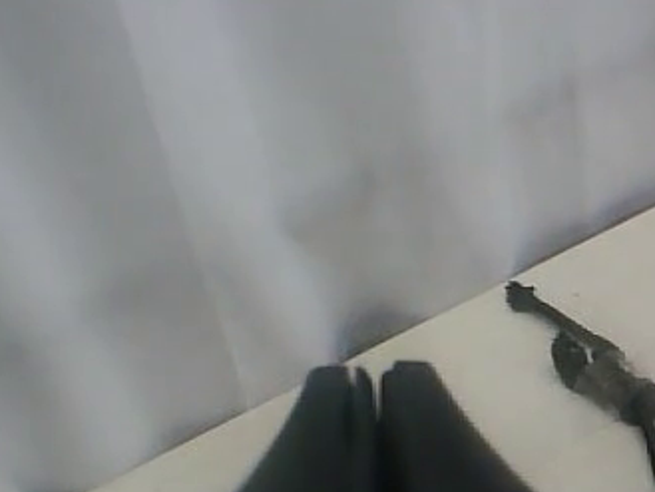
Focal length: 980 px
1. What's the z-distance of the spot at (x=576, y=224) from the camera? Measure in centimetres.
Around 65 centimetres.
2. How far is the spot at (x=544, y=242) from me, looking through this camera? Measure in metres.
Around 0.64 metres.
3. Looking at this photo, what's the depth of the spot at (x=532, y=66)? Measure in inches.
Around 22 inches.
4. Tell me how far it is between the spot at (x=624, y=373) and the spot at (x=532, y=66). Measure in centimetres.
Around 18 centimetres.
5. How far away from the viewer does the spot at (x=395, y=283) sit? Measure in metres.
Around 0.61 metres.
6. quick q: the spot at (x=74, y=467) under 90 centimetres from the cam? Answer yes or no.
Yes.
